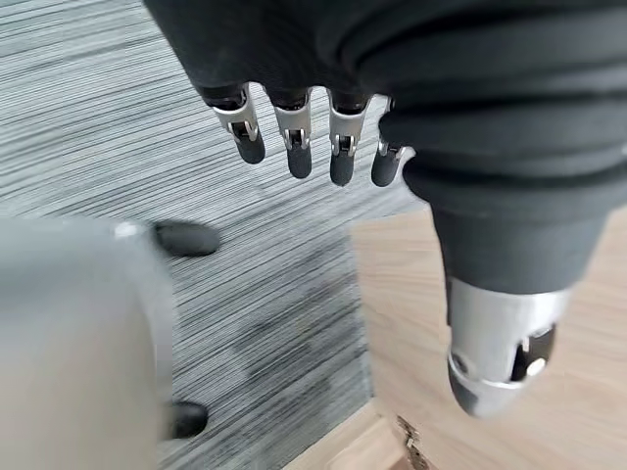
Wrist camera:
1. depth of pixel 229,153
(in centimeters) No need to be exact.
About 60 centimeters.
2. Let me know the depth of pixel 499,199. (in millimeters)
About 60 millimeters.
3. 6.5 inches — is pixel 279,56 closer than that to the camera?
Yes.
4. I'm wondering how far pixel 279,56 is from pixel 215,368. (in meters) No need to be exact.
About 0.61 meters.
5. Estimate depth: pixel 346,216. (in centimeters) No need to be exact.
About 69 centimeters.
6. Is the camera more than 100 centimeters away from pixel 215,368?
No.
